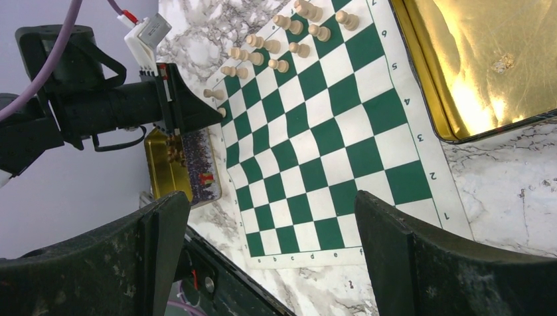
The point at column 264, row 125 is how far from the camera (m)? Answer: 0.420
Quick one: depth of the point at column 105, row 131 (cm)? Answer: 36.2
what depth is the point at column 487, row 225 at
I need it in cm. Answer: 23.6
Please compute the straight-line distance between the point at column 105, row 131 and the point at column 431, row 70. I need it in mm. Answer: 374
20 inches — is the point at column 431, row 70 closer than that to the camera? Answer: Yes
